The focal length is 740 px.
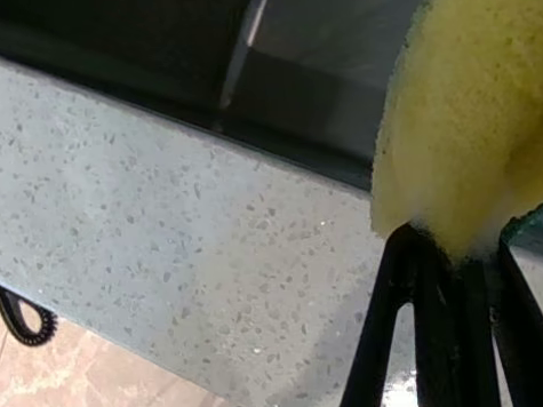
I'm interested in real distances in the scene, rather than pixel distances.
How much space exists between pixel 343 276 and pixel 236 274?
0.047 m

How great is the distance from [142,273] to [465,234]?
0.222m

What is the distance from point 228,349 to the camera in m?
0.303

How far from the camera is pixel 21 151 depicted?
36.5 cm

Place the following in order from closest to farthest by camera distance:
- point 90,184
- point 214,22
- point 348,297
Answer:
point 348,297
point 90,184
point 214,22

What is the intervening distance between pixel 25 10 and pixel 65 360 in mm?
1126

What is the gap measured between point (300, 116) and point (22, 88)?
0.692 feet

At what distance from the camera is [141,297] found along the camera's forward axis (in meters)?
0.325

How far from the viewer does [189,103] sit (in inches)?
21.21

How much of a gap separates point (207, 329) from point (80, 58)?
0.696 ft

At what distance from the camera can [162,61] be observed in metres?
0.514

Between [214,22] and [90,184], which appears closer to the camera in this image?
[90,184]

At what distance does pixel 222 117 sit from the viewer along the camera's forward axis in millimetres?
549

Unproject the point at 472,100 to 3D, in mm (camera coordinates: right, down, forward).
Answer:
(34, -17, 123)

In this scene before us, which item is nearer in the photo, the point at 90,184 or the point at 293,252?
the point at 293,252

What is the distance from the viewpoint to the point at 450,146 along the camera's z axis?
4.91 inches

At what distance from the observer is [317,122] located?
52.2 centimetres

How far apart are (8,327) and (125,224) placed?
128.8cm

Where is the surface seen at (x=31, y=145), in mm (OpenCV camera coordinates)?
(-109, -25, 362)

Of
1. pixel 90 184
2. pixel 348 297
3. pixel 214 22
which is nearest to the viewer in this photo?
pixel 348 297

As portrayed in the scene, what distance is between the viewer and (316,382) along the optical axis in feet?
0.929

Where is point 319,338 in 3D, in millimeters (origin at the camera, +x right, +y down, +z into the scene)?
(19, 53, 284)
